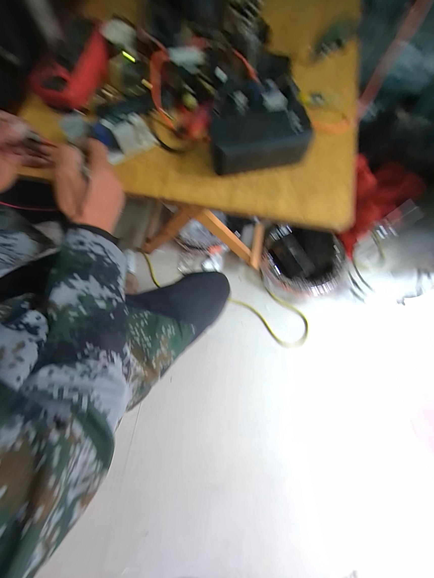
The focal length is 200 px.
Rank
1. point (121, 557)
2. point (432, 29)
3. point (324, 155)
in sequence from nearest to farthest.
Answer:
point (324, 155), point (432, 29), point (121, 557)

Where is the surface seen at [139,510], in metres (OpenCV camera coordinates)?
(-0.266, 0.763, 0.694)

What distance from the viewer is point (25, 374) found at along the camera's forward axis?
0.184 metres

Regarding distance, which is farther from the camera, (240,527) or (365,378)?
(365,378)

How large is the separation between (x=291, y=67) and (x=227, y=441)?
105.8 cm

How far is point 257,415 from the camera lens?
2.412 ft

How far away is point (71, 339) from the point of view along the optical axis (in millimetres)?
236

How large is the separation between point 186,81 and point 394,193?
0.913m

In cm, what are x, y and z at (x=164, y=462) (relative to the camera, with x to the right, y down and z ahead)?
(-19.0, 63.2, 73.3)

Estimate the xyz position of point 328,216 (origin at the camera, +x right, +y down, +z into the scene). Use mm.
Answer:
(183, -119, 332)

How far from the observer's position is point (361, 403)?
2.789 feet

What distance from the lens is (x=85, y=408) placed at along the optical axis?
0.698 ft

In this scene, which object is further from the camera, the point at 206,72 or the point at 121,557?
the point at 121,557

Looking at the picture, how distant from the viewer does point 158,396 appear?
2.574 ft

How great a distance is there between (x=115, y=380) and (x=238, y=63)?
573 millimetres

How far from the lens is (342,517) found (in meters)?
0.720

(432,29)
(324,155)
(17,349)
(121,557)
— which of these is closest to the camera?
(17,349)

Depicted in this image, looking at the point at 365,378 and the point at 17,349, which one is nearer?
the point at 17,349

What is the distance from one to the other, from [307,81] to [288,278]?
56.1 cm

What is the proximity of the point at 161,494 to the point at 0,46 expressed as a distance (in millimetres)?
1344

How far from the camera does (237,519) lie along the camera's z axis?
0.670 meters

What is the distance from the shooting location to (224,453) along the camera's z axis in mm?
726

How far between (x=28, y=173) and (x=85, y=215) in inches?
8.09
